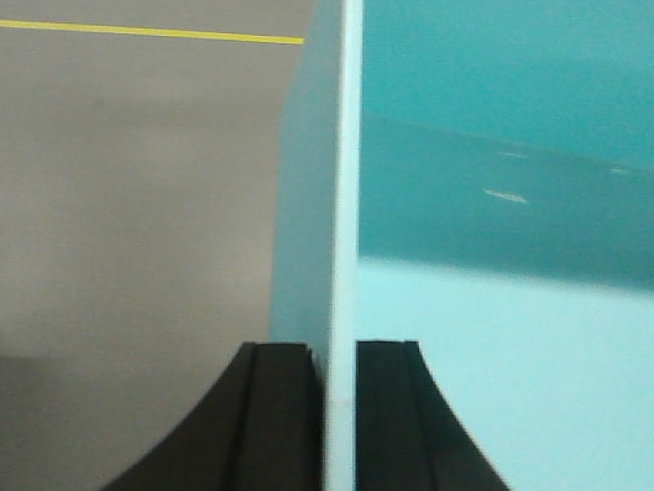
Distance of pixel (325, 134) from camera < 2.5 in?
no
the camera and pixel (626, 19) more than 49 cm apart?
no
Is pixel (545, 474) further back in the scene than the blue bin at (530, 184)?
no
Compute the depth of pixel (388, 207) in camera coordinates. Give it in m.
approximately 0.22 m
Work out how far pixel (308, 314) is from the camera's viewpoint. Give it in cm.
approximately 12 cm
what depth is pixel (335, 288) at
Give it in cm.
approximately 11 cm
